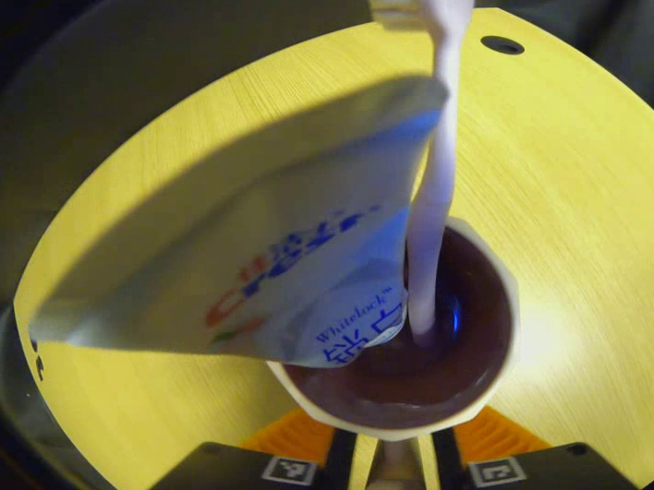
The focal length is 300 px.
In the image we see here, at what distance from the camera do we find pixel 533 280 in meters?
0.168

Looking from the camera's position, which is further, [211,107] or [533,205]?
[211,107]

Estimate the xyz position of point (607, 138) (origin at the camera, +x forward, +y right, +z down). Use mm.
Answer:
(181, 272, -135)

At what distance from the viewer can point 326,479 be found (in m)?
0.060

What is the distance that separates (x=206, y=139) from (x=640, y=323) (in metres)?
0.433

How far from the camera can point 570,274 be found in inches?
6.35

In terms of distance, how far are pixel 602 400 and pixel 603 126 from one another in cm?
30.5

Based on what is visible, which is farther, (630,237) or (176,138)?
(176,138)

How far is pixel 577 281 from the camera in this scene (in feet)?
0.516

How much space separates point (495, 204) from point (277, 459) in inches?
8.70

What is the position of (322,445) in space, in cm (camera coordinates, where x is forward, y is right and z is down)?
(8.0, -0.6, 7.6)

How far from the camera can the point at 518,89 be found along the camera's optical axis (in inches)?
8.41

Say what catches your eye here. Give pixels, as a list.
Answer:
- tan paper cup (466, 356)
- white toothpaste tube (250, 269)
- pale toothbrush (436, 149)

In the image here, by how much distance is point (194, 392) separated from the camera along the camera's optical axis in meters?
0.198

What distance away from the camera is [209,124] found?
26.8cm

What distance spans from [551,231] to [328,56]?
29.6cm

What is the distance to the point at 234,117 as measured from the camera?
0.857 feet

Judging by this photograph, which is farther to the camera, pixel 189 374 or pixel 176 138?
pixel 176 138
